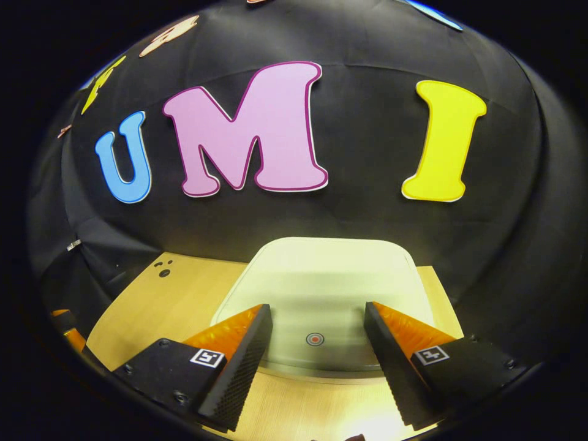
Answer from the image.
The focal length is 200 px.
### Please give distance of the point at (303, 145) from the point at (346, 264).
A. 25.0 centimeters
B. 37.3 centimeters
A

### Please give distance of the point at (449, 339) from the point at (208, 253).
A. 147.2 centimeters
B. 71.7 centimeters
B

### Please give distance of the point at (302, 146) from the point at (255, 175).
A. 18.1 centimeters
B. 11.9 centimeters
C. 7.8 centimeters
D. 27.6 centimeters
B

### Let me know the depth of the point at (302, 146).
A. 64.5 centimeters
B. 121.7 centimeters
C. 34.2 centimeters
C

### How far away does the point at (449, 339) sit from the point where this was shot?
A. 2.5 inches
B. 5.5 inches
A

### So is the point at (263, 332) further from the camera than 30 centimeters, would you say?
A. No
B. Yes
A

